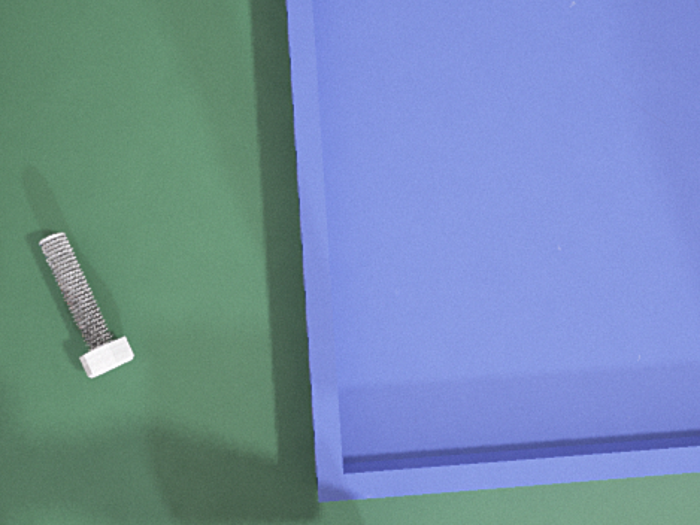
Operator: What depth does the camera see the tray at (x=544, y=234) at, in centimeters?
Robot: About 14.8 cm.
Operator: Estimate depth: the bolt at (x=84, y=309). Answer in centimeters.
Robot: About 13.3 cm.
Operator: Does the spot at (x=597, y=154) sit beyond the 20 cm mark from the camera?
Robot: No.
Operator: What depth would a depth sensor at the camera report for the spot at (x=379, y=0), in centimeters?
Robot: About 14.6 cm.
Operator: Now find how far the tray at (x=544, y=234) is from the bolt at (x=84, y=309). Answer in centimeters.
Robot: About 10.4 cm.
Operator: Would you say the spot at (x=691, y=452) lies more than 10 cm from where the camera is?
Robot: Yes.
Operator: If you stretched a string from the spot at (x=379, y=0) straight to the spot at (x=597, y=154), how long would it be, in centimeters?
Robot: About 6.2 cm.
